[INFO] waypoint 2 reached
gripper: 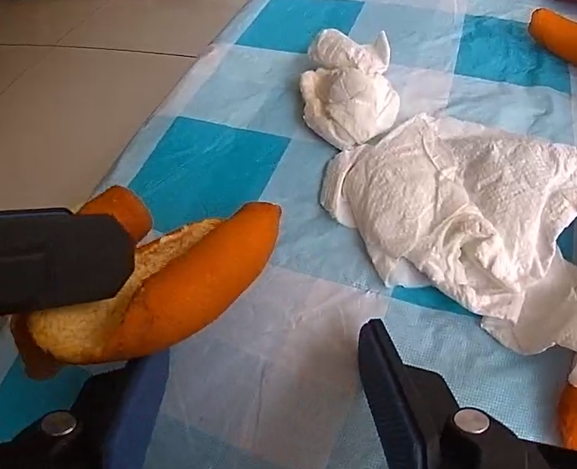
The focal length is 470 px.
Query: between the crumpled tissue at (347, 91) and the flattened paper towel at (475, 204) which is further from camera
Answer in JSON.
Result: {"estimate": "crumpled tissue"}
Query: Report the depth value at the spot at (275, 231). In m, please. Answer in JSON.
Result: {"estimate_m": 0.122}
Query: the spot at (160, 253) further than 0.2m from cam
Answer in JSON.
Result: {"estimate": false}
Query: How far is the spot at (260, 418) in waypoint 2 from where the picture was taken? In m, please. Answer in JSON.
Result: {"estimate_m": 0.120}
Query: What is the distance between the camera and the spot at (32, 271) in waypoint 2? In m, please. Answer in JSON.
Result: {"estimate_m": 0.073}
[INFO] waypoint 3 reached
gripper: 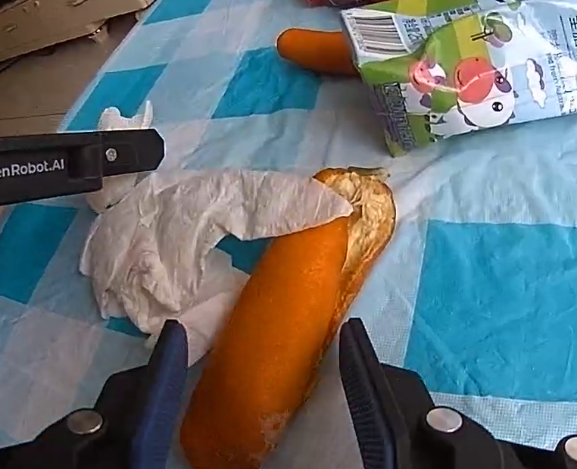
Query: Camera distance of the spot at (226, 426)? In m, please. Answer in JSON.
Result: {"estimate_m": 0.115}
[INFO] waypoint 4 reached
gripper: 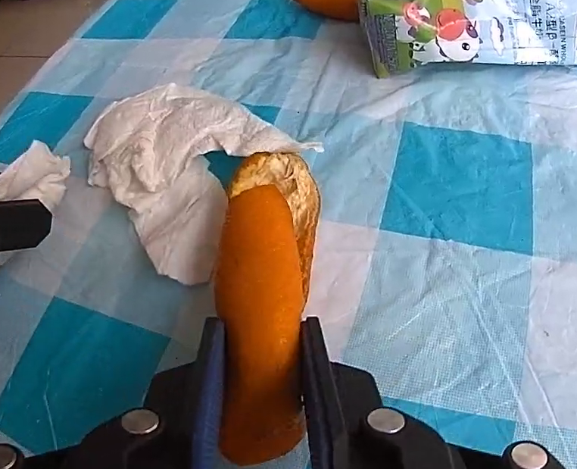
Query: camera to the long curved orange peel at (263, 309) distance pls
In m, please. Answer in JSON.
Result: {"estimate_m": 0.116}
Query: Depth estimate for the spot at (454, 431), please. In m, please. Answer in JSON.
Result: {"estimate_m": 0.115}
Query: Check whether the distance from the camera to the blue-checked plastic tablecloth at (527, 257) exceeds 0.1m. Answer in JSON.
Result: {"estimate": true}
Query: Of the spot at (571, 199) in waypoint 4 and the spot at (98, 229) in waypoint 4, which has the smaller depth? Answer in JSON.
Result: {"estimate": "spot at (571, 199) in waypoint 4"}
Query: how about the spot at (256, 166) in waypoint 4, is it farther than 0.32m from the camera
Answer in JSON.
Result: {"estimate": false}
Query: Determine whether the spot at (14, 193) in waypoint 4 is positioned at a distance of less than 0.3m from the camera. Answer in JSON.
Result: {"estimate": true}
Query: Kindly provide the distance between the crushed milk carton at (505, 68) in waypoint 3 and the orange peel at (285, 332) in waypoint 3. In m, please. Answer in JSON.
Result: {"estimate_m": 0.108}
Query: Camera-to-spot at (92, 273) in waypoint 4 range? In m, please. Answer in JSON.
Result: {"estimate_m": 0.165}
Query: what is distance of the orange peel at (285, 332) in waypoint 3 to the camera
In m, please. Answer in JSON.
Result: {"estimate_m": 0.120}
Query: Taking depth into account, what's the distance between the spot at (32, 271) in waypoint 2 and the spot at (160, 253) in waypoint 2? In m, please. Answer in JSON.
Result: {"estimate_m": 0.038}
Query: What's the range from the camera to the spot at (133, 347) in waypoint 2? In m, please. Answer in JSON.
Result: {"estimate_m": 0.095}
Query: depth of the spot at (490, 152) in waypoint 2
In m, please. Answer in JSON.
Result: {"estimate_m": 0.137}
